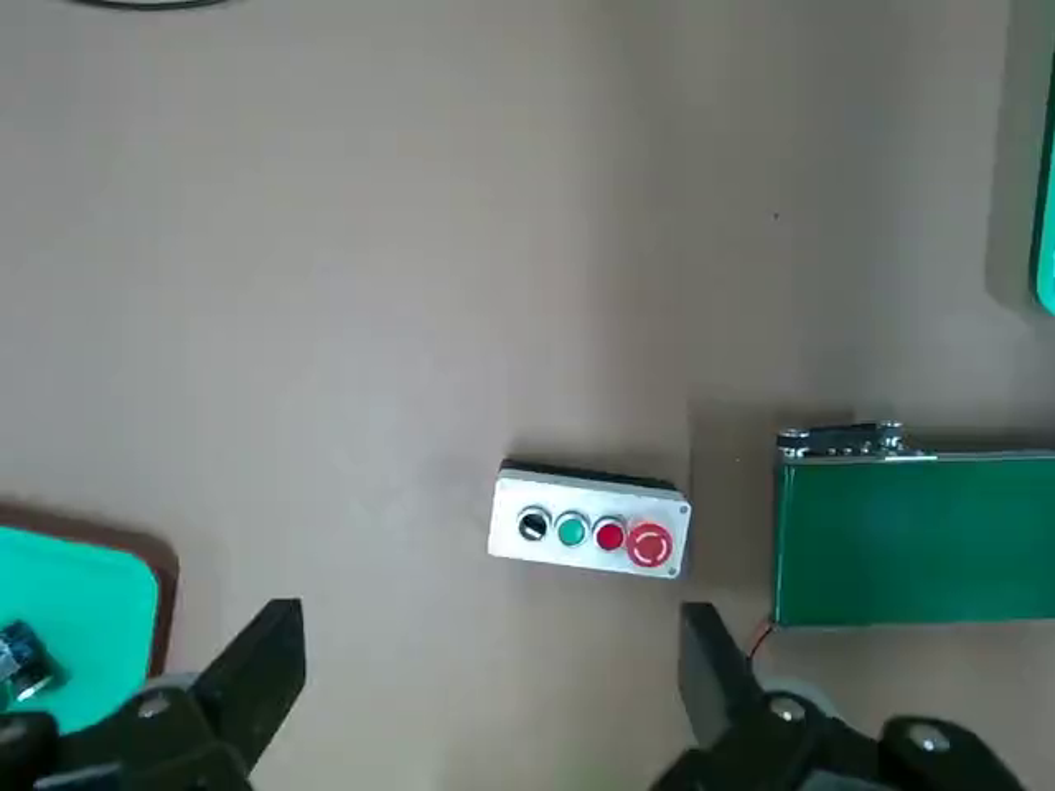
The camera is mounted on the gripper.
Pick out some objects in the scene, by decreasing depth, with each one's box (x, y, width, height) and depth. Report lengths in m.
teal plastic tray: [0, 526, 160, 207], 0.627 m
small dark metallic part: [776, 420, 134, 38], 0.574 m
green rectangular box: [773, 452, 282, 174], 0.564 m
silver button control box: [488, 461, 203, 119], 0.552 m

